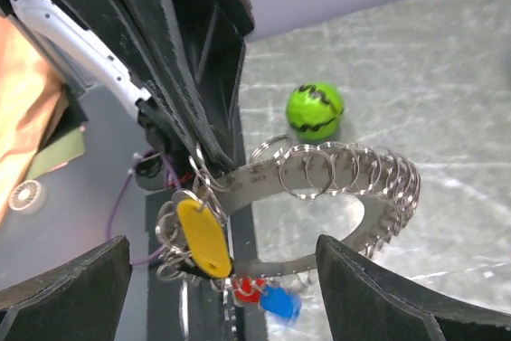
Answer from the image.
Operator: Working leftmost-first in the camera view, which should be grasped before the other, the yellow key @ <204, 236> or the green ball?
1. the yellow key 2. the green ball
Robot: 1. the yellow key
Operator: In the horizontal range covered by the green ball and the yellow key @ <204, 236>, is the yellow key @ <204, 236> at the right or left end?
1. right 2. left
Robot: 2. left
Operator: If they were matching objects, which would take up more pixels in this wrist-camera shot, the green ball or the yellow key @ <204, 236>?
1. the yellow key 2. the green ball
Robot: 1. the yellow key
